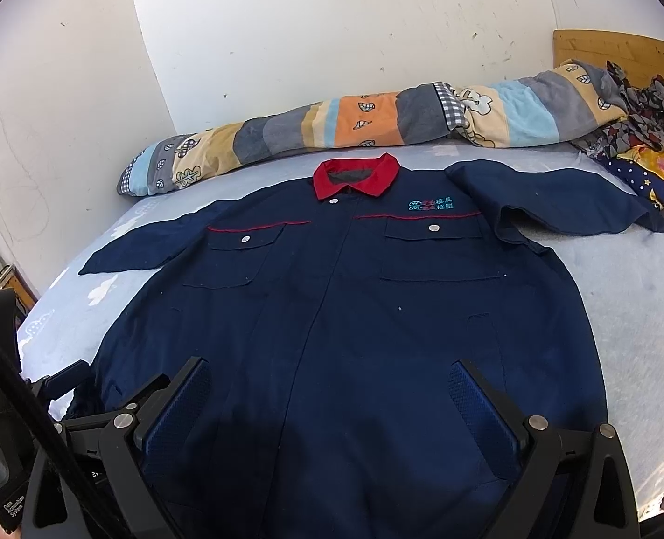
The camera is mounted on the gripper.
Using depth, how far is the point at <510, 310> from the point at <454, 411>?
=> 0.110 meters
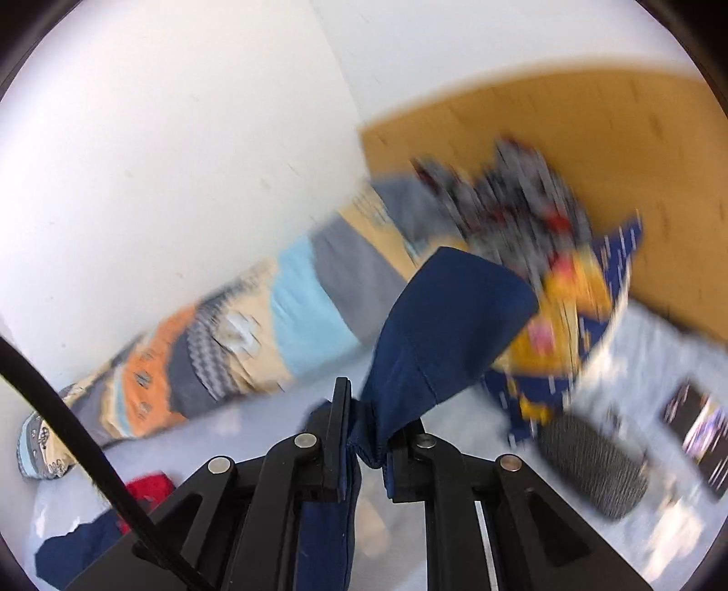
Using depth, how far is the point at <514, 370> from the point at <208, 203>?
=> 1.044 meters
